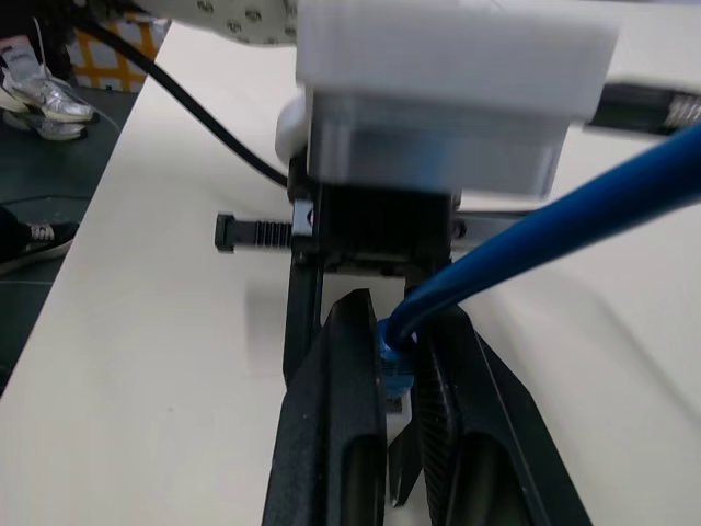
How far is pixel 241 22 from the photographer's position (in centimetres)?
17.0

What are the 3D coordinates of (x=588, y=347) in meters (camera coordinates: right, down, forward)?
(0.104, 0.035, 0.185)

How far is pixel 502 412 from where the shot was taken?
62 millimetres

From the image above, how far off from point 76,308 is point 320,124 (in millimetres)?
152

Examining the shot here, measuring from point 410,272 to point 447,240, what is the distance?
15mm

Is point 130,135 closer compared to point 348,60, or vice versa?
point 348,60

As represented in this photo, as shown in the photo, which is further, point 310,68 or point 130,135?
point 130,135

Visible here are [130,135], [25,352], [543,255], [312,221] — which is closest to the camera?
[543,255]

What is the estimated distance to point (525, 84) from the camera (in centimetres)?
6.3

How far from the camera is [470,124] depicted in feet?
0.222

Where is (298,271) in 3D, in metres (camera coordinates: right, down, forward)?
(-0.013, 0.001, 0.121)

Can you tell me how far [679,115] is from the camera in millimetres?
93

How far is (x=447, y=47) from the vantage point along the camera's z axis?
60mm

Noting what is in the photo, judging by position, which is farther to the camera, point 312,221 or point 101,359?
point 101,359

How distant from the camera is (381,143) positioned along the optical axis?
0.230 feet

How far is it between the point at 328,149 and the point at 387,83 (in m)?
0.015

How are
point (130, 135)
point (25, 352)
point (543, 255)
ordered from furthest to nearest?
point (130, 135) → point (25, 352) → point (543, 255)

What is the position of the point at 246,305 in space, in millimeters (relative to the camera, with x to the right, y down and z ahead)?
(-41, 16, 179)

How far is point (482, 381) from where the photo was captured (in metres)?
0.066

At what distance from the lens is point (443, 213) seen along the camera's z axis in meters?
0.113

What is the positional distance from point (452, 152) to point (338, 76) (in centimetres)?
2.2

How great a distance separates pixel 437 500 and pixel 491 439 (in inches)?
0.63
